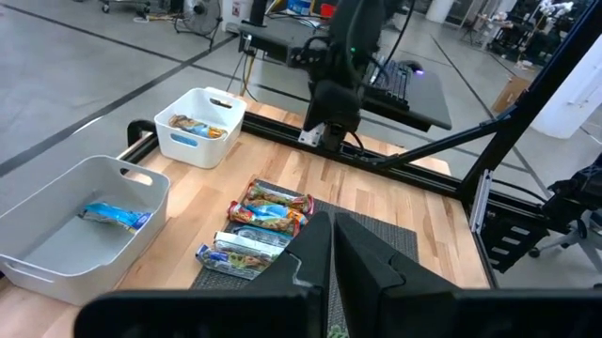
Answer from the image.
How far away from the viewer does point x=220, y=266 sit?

451 millimetres.

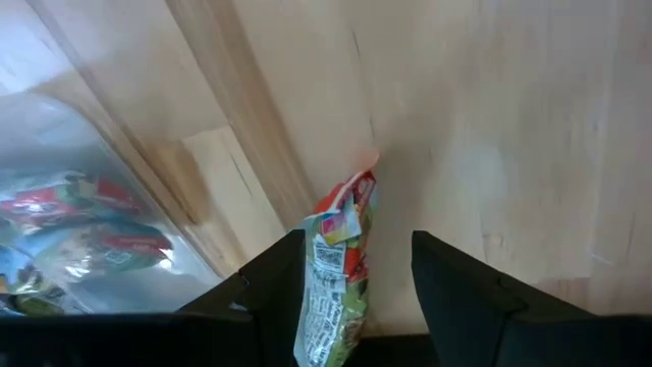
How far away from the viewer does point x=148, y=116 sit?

137 millimetres.

